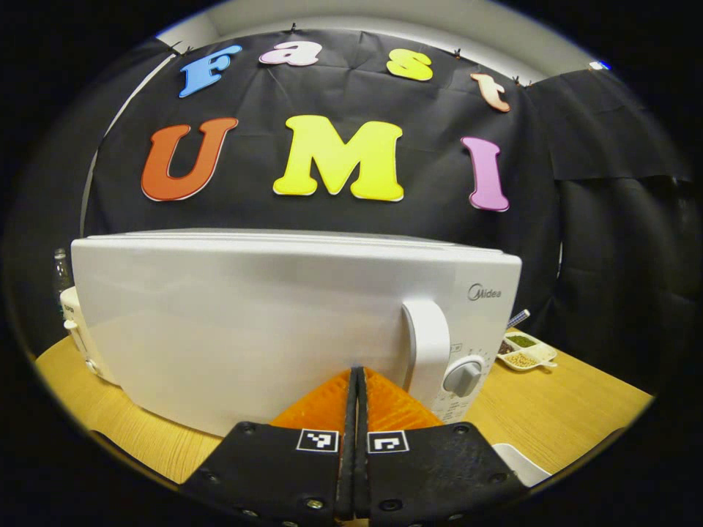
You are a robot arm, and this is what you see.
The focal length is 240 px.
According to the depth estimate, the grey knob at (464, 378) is 142 millimetres from the camera.
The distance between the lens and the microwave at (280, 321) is 126 millimetres.
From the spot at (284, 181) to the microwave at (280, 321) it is 508 millimetres.
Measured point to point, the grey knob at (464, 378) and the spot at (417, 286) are 96 millimetres apart.
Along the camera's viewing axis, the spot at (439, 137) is 584 millimetres out.
